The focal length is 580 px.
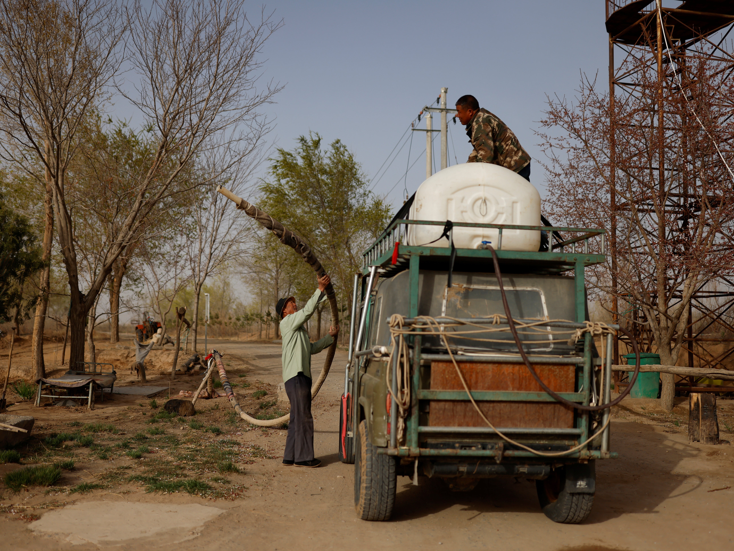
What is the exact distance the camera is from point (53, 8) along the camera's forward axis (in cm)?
1140

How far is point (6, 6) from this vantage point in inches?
425

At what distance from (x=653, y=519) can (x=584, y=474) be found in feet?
4.12

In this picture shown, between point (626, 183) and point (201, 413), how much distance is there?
35.1ft

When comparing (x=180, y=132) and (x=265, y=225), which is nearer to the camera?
(x=265, y=225)

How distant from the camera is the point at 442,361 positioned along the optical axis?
439 cm

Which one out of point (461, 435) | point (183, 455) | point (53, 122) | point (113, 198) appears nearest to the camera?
point (461, 435)

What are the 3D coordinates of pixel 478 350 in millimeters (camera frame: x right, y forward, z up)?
(875, 4633, -592)

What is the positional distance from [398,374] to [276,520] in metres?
1.96

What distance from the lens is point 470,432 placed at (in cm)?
436

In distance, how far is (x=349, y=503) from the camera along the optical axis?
18.7 feet

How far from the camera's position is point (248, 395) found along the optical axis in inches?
549

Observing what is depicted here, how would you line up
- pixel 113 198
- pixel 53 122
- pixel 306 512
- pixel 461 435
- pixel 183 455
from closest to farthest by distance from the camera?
pixel 461 435
pixel 306 512
pixel 183 455
pixel 53 122
pixel 113 198

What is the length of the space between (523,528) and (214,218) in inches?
722

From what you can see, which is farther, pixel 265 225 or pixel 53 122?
pixel 53 122

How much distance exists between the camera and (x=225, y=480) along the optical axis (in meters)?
6.25

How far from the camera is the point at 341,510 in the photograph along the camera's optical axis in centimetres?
545

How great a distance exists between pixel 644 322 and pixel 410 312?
11054mm

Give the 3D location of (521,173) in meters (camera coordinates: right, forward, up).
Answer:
(1.64, 6.22, 1.07)

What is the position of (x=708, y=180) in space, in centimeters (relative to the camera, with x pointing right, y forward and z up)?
(732, 1267, 203)

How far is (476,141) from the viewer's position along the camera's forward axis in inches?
244

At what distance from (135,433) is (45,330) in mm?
35071

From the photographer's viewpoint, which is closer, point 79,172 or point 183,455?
point 183,455
